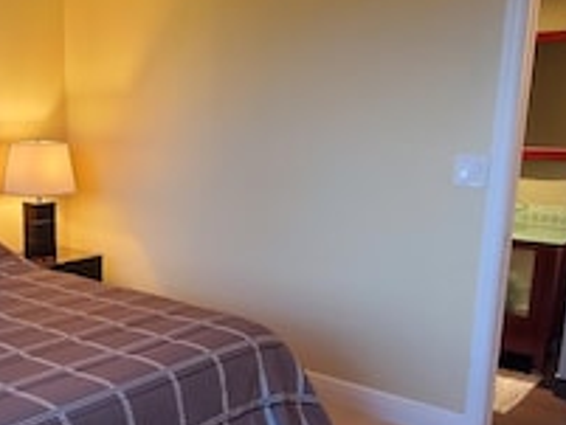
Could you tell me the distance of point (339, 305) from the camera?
3438mm

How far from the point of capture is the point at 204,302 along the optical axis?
12.6 feet

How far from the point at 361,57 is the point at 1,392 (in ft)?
6.95

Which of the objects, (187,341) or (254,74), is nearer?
(187,341)

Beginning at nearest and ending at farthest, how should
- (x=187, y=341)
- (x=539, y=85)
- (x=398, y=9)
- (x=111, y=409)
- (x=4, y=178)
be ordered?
(x=111, y=409) → (x=187, y=341) → (x=398, y=9) → (x=4, y=178) → (x=539, y=85)

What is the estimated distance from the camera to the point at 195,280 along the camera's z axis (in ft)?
12.6

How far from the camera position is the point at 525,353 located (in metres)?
4.18

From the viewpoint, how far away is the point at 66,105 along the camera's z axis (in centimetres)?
420

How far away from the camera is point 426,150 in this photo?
10.3 ft

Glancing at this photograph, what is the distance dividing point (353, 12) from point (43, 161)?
171cm

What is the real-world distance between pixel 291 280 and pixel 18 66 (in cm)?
194

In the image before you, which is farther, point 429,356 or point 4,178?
point 4,178

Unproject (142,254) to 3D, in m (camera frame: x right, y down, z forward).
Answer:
(-0.82, 0.24, 4.03)

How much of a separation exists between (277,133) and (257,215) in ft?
1.36

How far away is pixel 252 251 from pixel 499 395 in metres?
1.38

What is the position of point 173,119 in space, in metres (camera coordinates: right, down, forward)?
(-0.60, -0.49, 3.78)

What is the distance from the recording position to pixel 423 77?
3.11m

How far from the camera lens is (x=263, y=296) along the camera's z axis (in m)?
3.65

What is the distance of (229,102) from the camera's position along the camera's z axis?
11.7 feet

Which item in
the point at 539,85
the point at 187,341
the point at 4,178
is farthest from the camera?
the point at 539,85

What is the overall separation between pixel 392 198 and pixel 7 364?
1846 millimetres

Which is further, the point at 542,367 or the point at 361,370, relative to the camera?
the point at 542,367

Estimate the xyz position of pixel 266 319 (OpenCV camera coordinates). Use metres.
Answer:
(-0.11, 0.54, 3.65)
